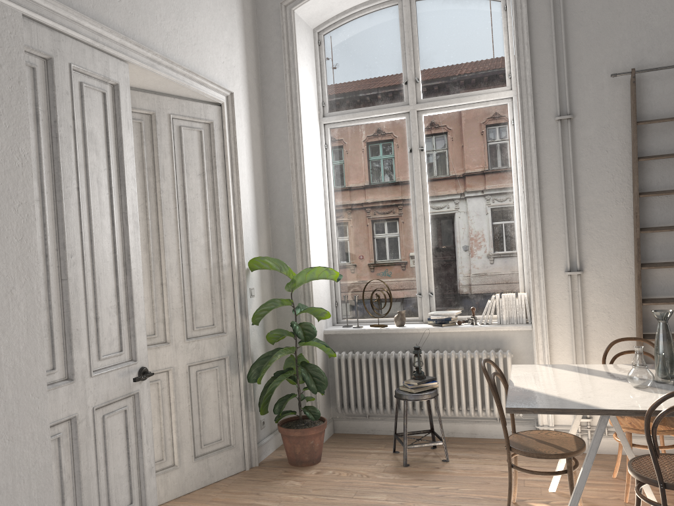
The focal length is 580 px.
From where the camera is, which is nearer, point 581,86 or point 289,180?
point 581,86

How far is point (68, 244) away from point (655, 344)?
324 centimetres

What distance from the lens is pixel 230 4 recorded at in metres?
4.71

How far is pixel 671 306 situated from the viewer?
4.19m

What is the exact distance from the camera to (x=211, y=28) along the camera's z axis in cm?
439

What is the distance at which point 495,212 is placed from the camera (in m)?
5.04

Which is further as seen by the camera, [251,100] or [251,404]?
[251,100]

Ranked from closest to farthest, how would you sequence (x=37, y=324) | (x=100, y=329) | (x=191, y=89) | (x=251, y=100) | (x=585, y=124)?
(x=37, y=324) < (x=100, y=329) < (x=191, y=89) < (x=585, y=124) < (x=251, y=100)

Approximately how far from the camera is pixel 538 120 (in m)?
4.44

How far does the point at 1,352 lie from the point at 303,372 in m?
2.32

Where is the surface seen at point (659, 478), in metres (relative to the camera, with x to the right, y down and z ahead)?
(1.49, 1.02, 2.69)

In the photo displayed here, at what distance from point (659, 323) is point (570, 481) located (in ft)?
3.38

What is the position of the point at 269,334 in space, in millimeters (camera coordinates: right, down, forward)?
(-548, 619, 4737)

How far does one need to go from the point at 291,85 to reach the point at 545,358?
3056mm

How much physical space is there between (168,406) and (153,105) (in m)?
2.08

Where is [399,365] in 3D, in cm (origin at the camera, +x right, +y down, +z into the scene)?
(52, 91, 491)

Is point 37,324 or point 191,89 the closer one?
point 37,324

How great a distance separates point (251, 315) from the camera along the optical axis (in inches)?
185

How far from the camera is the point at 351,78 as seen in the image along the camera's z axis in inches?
214

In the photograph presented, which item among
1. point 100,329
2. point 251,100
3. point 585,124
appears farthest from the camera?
point 251,100

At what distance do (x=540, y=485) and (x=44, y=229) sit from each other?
3.36 m

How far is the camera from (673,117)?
4.13m

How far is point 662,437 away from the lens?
378cm
